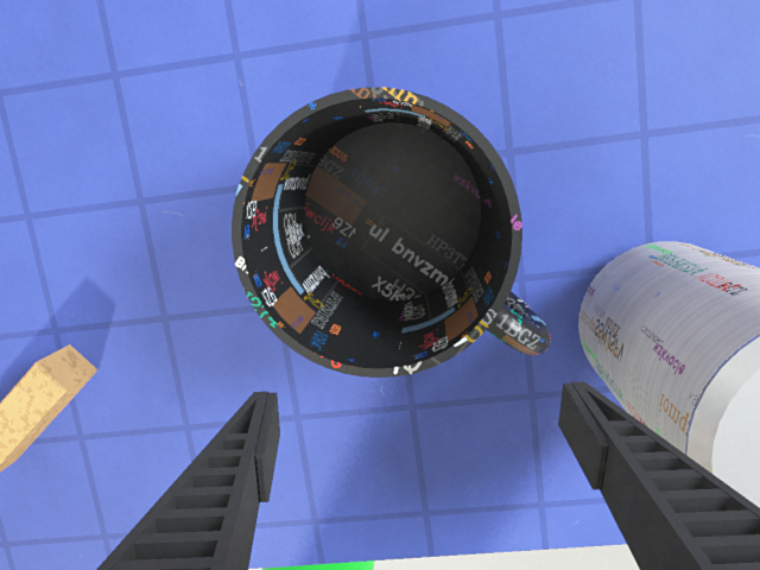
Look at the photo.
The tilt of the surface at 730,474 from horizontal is 0 degrees.
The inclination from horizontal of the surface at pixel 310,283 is 87 degrees.
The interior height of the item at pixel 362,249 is 7.8 centimetres.
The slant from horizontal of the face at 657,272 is 90 degrees.
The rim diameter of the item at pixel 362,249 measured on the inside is 7.8 centimetres.
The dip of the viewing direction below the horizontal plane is 77 degrees.
